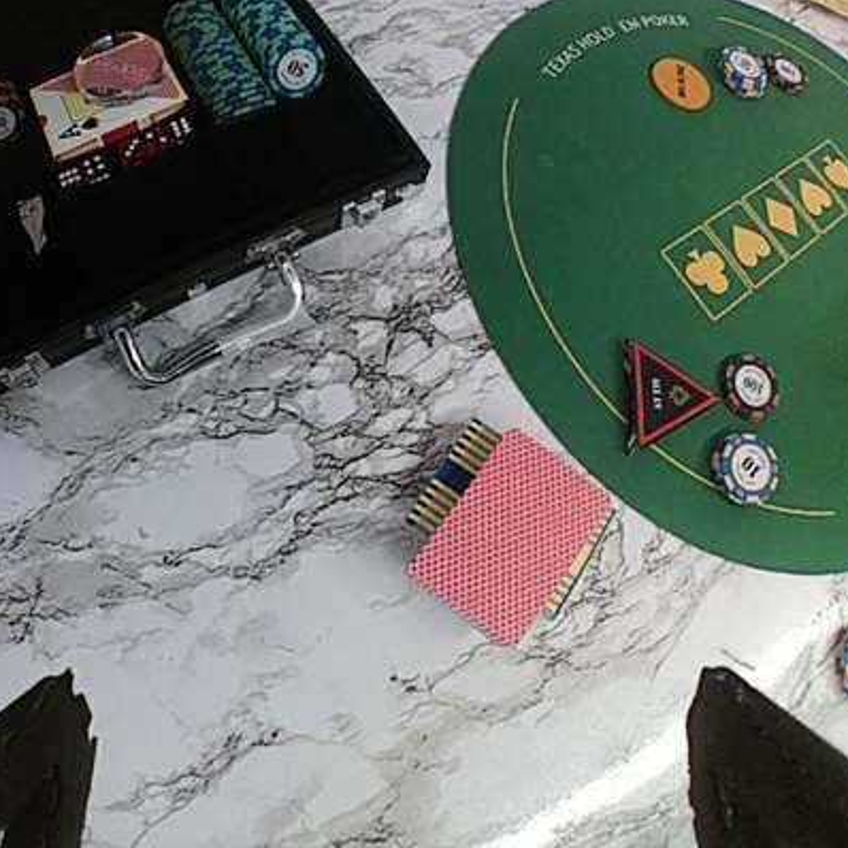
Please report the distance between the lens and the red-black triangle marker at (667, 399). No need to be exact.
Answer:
The red-black triangle marker at (667, 399) lies at roughly 15 inches from the camera.
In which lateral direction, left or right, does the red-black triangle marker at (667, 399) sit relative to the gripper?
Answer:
With the gripper as reference, the red-black triangle marker at (667, 399) sits to the right.
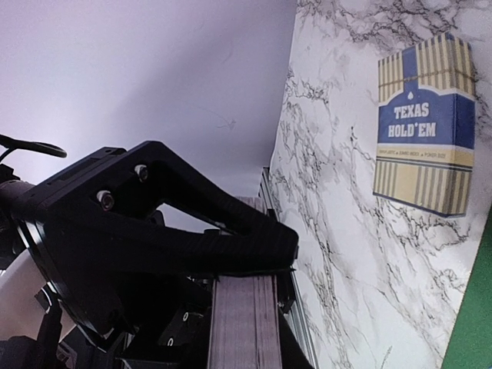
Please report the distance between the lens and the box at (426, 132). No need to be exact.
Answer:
The box at (426, 132) lies at roughly 4 inches from the camera.
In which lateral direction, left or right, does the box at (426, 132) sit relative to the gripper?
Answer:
With the gripper as reference, the box at (426, 132) sits to the right.
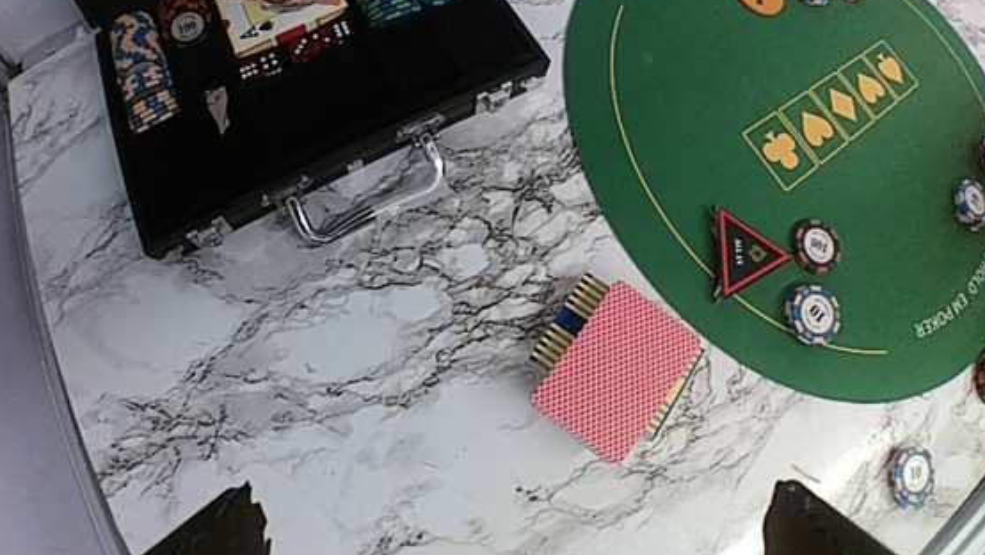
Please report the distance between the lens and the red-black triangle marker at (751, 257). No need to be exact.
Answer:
The red-black triangle marker at (751, 257) lies at roughly 15 inches from the camera.
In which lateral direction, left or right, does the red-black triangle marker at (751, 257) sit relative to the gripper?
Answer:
With the gripper as reference, the red-black triangle marker at (751, 257) sits to the right.
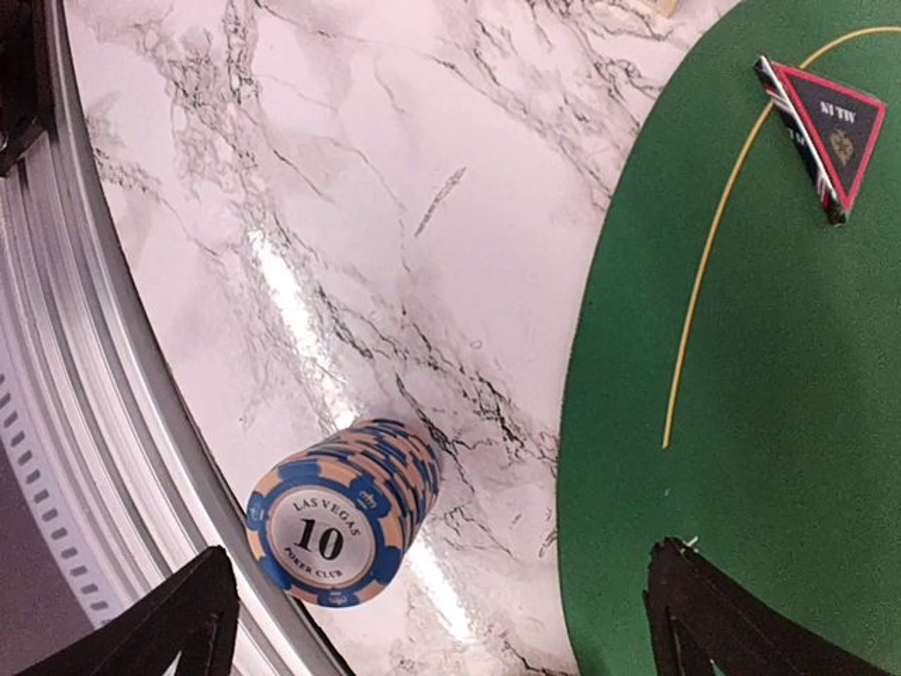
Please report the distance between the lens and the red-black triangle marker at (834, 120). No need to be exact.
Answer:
The red-black triangle marker at (834, 120) lies at roughly 5 inches from the camera.
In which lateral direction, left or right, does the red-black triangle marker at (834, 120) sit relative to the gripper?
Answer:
With the gripper as reference, the red-black triangle marker at (834, 120) sits to the right.
